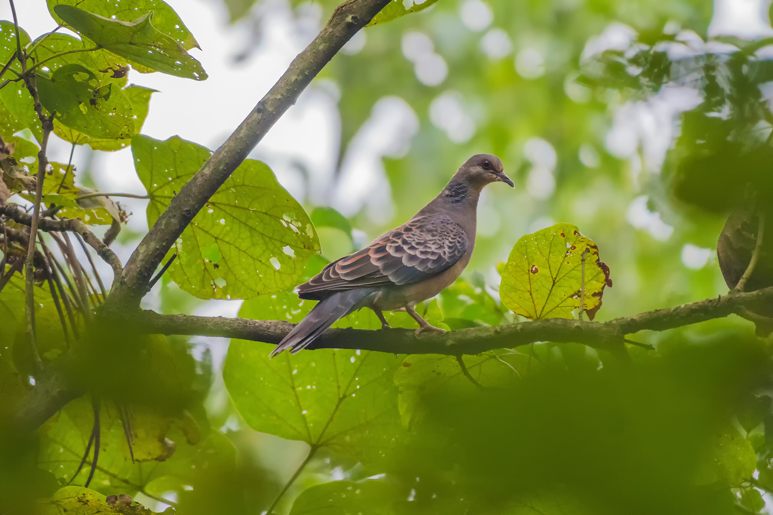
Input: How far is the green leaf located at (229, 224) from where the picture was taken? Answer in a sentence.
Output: The camera is 81.0 centimetres from the green leaf located at (229, 224).
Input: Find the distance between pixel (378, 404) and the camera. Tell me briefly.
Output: About 73.7 centimetres.
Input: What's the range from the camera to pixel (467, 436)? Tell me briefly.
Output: Somewhere near 40.4 centimetres.
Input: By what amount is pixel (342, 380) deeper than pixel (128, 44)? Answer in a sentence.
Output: Pixel (342, 380) is 9.9 centimetres farther back.
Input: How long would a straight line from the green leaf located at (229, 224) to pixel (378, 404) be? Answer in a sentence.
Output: That's roughly 21.1 centimetres.
